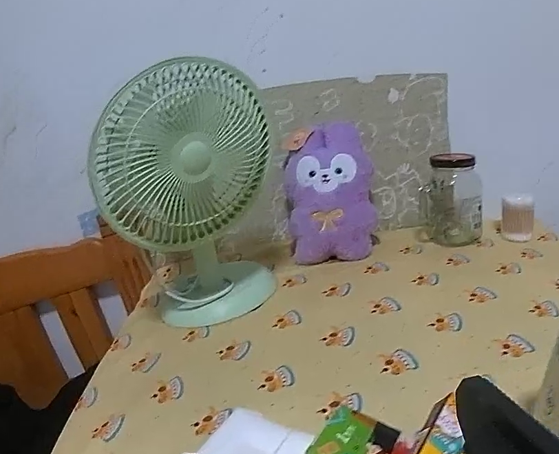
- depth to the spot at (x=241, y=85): 0.465m
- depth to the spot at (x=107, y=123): 0.407m
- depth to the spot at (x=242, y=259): 0.720m
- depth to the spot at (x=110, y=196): 0.427m
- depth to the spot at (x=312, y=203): 0.634m
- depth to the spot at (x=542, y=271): 0.489m
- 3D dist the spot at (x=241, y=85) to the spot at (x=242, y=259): 0.334m
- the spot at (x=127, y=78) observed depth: 0.680m
